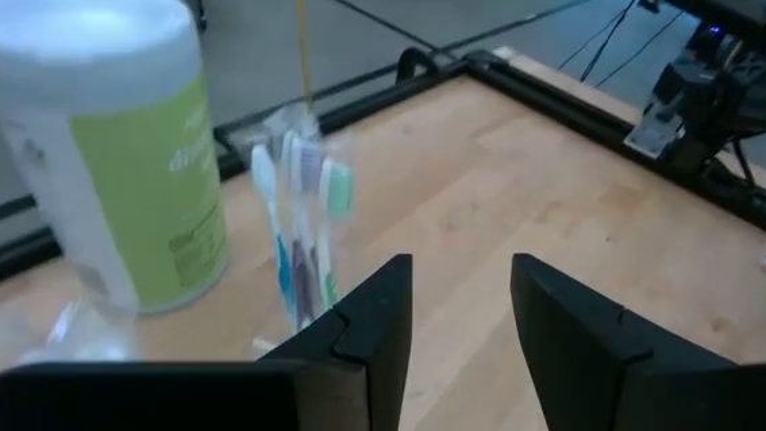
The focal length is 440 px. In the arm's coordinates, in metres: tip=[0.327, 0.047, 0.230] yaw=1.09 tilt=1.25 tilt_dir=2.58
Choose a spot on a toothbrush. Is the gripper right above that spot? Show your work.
Toothbrush: at (264, 176)
Where the gripper would land: below the picture
Gap right in the picture: about -0.083 m
Gap up in the picture: about 0.131 m
Picture right, in the arm's axes = (cos(yaw), sin(yaw)) = (cos(1.09), sin(1.09)) = (0.462, 0.887)
Picture up, in the arm's axes = (-sin(yaw), cos(yaw)) = (-0.887, 0.462)
Move = gap right * picture right + gap up * picture up = -0.083 * (0.462, 0.887) + 0.131 * (-0.887, 0.462) = (-0.155, -0.013) m
New position = tip + move = (0.327, 0.047) + (-0.155, -0.013) = (0.172, 0.034) m
Length of the move = sqrt((-0.155)^2 + (-0.013)^2) = 0.156 m
Lined up (within 0.02 m)? 0.156 >= 0.02, so no
